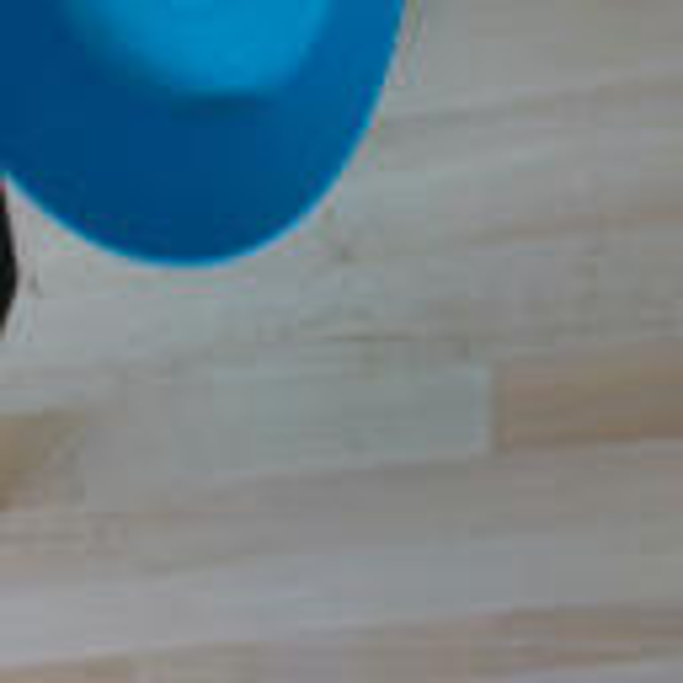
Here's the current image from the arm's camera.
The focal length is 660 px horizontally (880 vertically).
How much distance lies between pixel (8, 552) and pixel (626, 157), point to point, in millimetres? Approximately 284mm.
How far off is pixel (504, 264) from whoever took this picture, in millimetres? Pixel (504, 264) sits about 247mm away.
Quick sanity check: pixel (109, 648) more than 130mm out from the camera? Yes
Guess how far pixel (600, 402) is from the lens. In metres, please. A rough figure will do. Looks like 0.27m.
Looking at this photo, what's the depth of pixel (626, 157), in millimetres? That's 234mm.
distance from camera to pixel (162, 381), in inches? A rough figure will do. It's 10in away.
